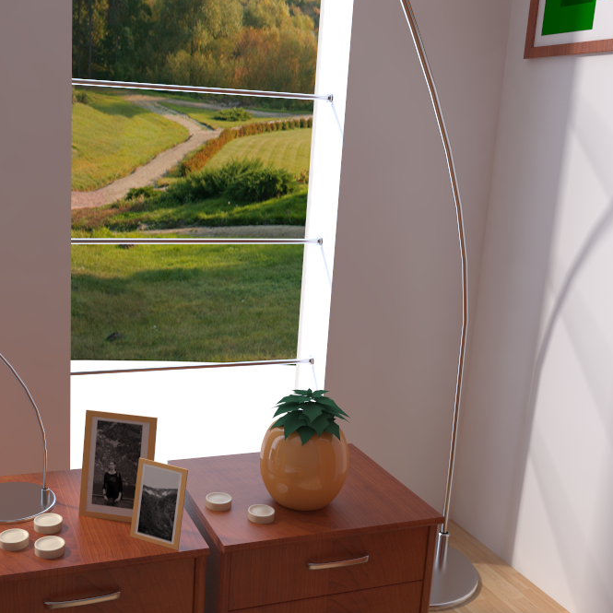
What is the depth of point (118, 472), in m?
1.445
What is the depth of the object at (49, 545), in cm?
134.9
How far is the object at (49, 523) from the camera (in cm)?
142.7
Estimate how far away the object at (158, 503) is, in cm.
138.8
